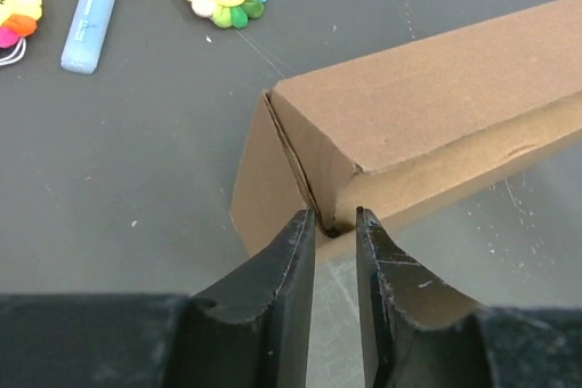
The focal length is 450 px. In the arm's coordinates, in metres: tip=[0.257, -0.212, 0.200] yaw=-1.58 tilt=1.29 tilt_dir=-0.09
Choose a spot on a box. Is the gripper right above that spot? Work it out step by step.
Box: at (397, 132)
Going straight down, the gripper lands at: (324, 230)
Offset right in the image ≈ 0.021 m
Offset up in the image ≈ 0.030 m
Image right, in the arm's axes = (cos(yaw), sin(yaw)) = (cos(-1.58), sin(-1.58)) = (-0.009, -1.000)
Image up, in the arm's axes = (-sin(yaw), cos(yaw)) = (1.000, -0.009)
Move = offset right × image right + offset up × image up = 0.021 × (-0.009, -1.000) + 0.030 × (1.000, -0.009) = (0.030, -0.021) m
Goal = tip + move = (0.257, -0.212) + (0.030, -0.021) = (0.287, -0.233) m
Distance to move = √(0.030² + (-0.021)²) = 0.037 m
Lined up (within 0.02 m)? 0.037 ≥ 0.02, so no
